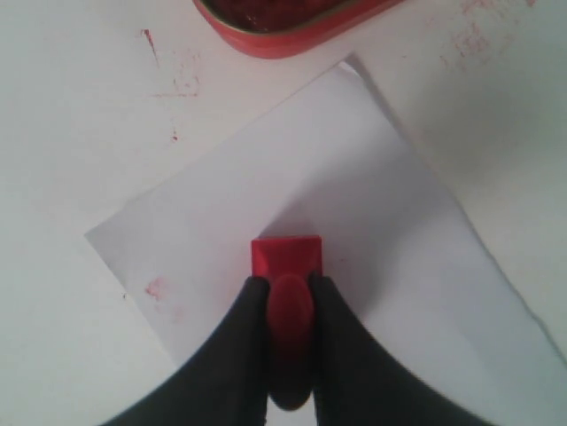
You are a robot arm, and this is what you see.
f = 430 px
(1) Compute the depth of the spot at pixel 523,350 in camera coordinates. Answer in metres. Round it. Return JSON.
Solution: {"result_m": 0.13}
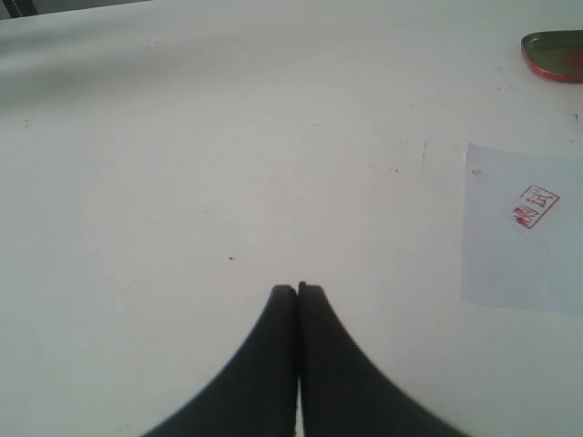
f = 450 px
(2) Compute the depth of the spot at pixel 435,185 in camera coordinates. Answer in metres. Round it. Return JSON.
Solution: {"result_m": 0.32}
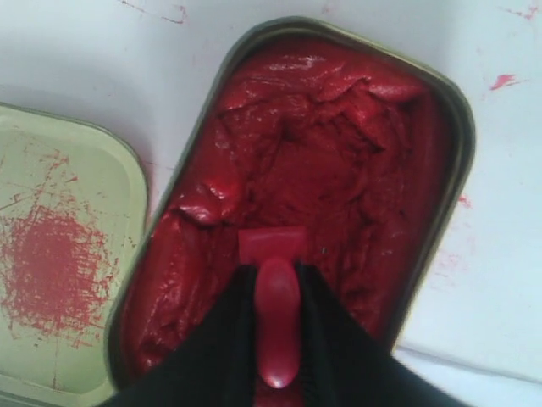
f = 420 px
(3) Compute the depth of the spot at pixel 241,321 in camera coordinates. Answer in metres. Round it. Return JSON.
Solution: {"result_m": 0.09}
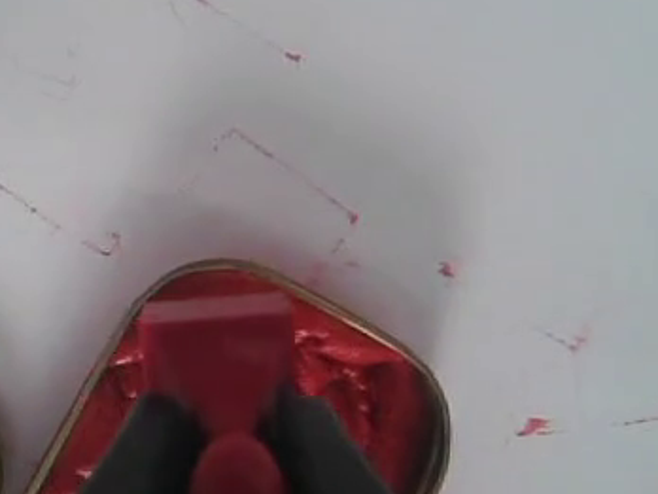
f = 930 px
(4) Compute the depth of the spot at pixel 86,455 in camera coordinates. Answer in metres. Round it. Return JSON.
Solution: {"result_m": 0.22}
